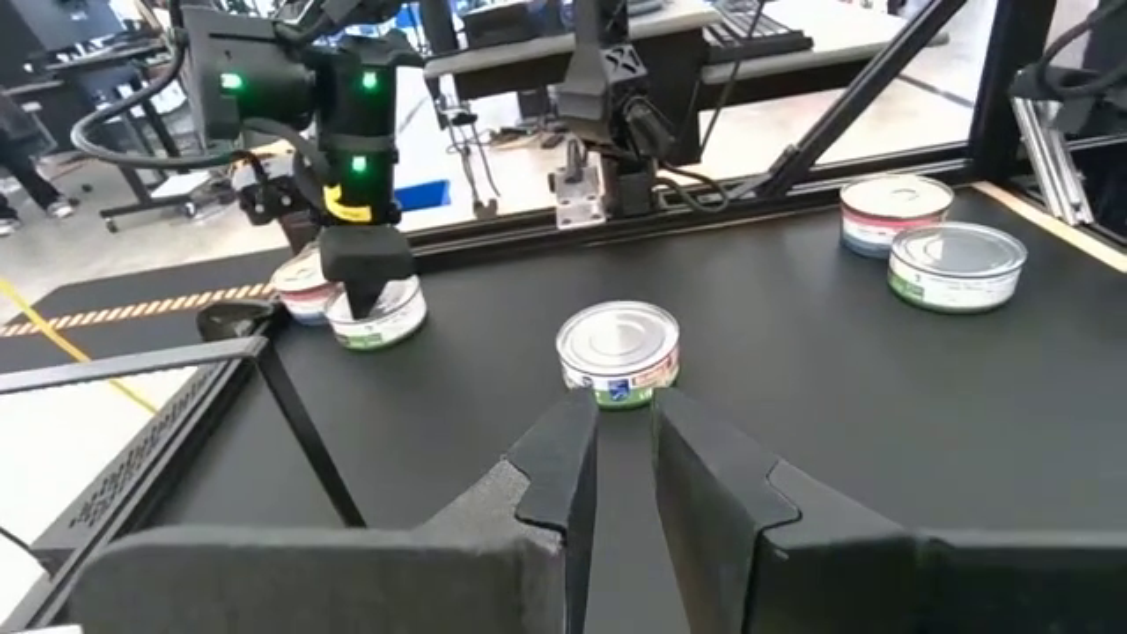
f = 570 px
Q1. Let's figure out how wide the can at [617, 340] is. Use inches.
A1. 3.2 inches

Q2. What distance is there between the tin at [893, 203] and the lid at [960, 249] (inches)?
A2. 3.0 inches

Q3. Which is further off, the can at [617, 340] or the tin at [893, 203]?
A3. the tin

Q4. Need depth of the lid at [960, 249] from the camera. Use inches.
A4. 16.7 inches

